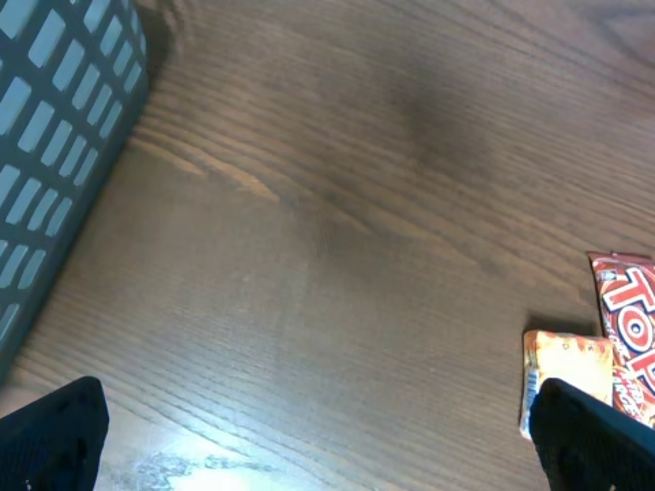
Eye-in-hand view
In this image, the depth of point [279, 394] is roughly 0.319 metres.
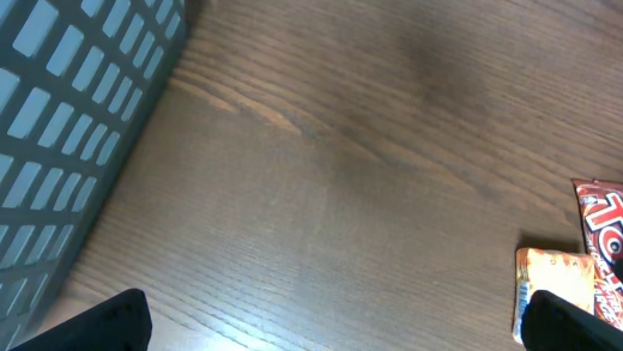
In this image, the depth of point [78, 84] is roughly 0.228 metres.
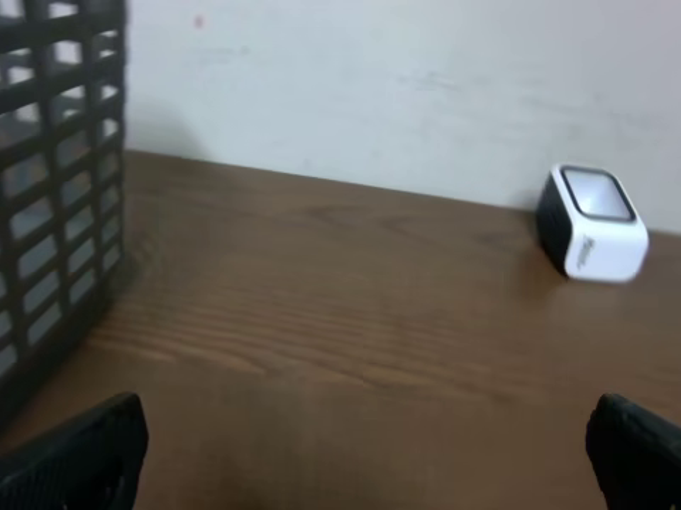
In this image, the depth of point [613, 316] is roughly 0.430 metres.
